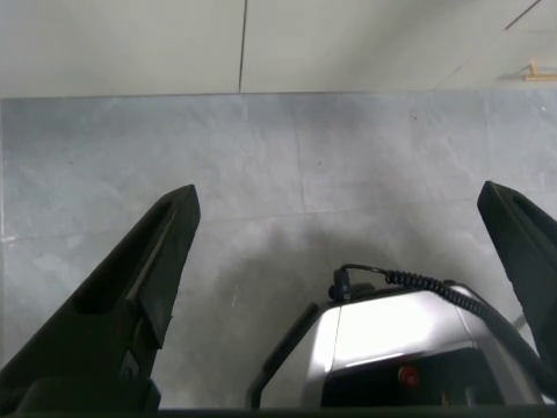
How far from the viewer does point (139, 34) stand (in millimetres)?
521

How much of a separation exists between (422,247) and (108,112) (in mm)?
719

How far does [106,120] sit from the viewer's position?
782mm

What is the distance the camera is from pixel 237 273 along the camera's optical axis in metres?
0.765

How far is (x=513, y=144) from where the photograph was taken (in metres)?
0.927

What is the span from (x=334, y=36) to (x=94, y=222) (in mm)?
551

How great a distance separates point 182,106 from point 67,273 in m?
0.391

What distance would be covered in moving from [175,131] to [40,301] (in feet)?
1.316

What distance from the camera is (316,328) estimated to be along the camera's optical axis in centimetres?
54.7

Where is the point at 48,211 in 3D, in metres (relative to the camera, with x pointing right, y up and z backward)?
(-0.427, -0.006, -0.742)

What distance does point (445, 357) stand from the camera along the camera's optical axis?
589 millimetres

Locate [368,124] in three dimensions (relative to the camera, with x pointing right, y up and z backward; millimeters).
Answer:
(207, 194, -855)

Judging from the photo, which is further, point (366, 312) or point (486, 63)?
point (486, 63)

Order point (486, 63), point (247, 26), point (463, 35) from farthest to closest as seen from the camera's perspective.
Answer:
1. point (486, 63)
2. point (463, 35)
3. point (247, 26)

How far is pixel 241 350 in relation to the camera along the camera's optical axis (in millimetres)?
745

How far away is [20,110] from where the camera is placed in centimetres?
75.9

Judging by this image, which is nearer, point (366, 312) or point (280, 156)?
point (366, 312)

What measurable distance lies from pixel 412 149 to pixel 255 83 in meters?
0.399

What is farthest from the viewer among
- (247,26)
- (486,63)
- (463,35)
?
(486,63)

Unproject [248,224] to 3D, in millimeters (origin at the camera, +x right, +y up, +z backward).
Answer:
(-59, -32, -784)

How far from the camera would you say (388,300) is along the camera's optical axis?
21.60 inches

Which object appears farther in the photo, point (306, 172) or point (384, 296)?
point (306, 172)

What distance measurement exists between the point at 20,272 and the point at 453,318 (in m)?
0.757
